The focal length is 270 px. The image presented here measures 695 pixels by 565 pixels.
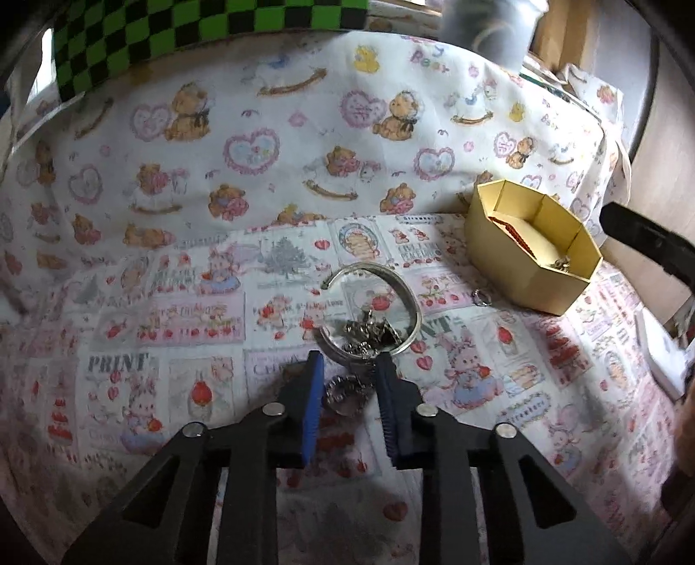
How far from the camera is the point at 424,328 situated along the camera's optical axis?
146 mm

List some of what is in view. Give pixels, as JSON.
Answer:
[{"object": "small ring", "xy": [481, 298]}, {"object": "silver bangle", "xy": [391, 278]}]

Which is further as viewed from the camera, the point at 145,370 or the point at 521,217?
the point at 521,217

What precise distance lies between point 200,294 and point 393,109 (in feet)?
0.546

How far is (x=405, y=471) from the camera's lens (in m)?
0.097

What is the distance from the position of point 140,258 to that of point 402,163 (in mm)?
210

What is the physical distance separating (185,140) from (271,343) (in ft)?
0.432

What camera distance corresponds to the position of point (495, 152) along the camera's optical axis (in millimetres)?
177

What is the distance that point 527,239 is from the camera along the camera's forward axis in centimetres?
20.2

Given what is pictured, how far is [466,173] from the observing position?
19.1 centimetres

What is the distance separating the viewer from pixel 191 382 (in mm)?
111

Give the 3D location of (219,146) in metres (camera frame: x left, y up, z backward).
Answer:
(0.077, 0.087, -0.133)

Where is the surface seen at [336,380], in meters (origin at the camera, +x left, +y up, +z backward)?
(0.004, -0.044, -0.124)

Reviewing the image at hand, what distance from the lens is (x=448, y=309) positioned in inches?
6.05

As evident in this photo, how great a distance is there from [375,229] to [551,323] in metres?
0.152

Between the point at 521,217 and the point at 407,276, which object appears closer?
the point at 407,276

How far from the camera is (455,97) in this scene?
13.5cm

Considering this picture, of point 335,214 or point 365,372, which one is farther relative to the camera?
point 335,214
